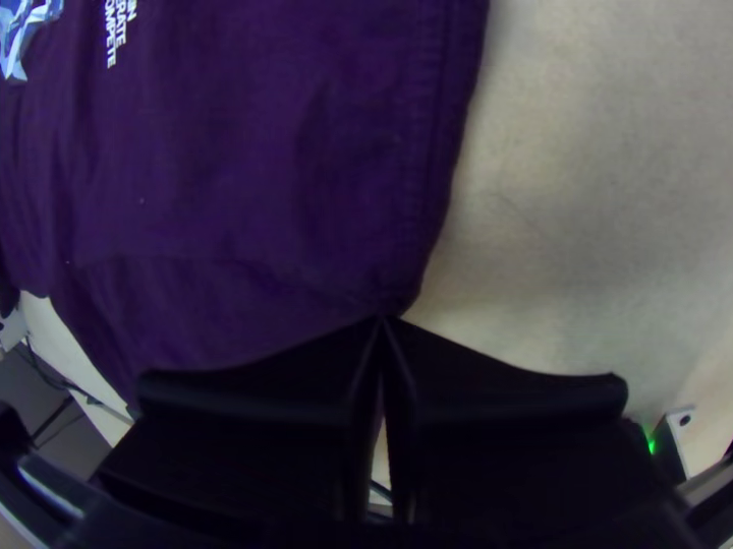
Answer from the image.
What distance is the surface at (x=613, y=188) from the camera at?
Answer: about 83 mm
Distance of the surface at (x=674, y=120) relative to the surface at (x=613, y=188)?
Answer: about 32 mm
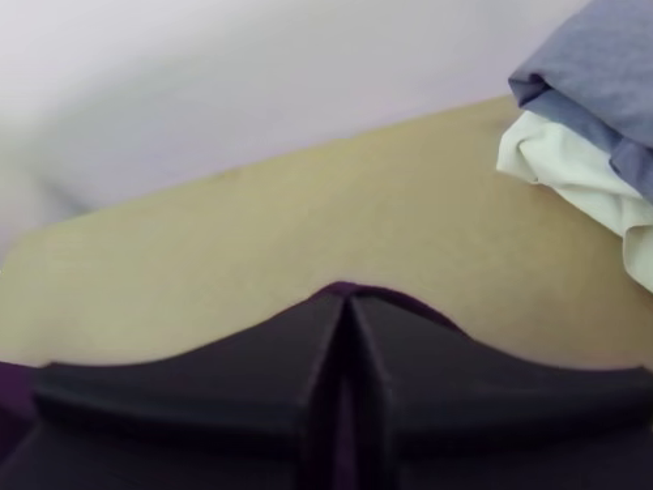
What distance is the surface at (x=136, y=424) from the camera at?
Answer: about 40 mm
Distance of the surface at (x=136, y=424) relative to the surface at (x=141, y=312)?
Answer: about 442 mm
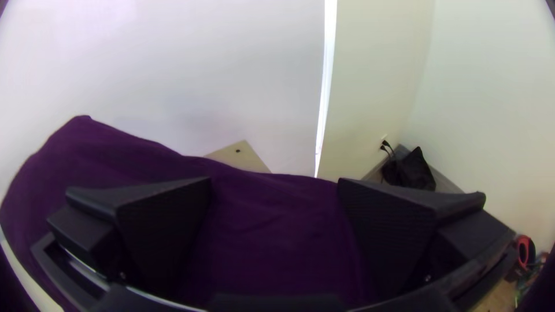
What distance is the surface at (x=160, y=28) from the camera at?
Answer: about 231 mm
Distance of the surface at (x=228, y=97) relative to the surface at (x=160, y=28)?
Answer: about 183 mm
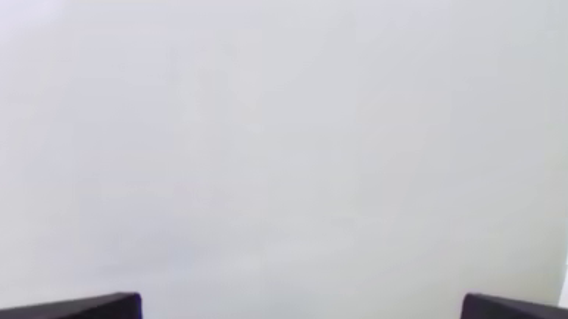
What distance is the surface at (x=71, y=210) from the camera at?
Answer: about 317 mm
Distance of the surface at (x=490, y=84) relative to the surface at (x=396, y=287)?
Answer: about 195 mm
